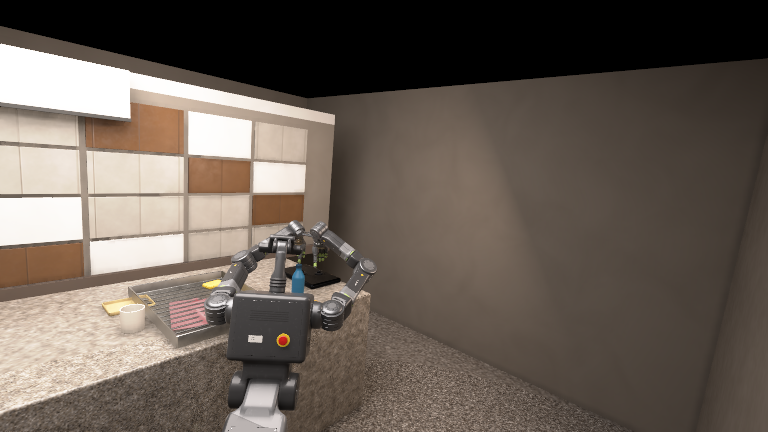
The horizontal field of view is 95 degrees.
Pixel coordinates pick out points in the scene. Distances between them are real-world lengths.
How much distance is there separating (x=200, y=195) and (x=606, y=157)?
9.065 ft

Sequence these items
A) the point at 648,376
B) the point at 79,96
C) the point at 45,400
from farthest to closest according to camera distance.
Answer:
1. the point at 648,376
2. the point at 79,96
3. the point at 45,400

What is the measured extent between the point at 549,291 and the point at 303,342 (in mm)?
2009

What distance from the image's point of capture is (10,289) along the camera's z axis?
1.811m

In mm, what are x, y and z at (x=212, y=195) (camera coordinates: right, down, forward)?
(-1227, -147, 2535)

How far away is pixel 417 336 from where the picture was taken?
3.361 metres

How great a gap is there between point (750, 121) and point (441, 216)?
2.010 meters

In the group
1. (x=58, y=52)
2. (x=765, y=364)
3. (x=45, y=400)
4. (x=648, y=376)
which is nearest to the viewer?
(x=765, y=364)

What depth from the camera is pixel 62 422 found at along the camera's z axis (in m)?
1.150

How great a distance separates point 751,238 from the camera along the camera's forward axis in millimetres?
1668

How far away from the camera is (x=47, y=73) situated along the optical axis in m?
1.737

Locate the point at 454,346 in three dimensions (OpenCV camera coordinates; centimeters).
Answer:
(63.4, 117.3, 318.6)

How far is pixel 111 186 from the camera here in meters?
2.078

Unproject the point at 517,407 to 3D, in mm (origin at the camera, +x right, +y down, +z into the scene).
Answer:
(927, 1330, 2461)

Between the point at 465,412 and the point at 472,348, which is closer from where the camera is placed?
the point at 465,412

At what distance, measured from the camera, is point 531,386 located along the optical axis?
272.1cm

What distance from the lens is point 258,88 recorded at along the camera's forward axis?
3893 mm

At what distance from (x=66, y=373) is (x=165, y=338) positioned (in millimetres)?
327

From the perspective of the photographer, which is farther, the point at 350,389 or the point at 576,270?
the point at 576,270

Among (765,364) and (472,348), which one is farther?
(472,348)

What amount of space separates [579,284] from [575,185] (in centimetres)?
69.5

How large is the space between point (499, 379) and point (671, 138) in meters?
2.033

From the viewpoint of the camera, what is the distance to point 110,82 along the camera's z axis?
192.2 cm
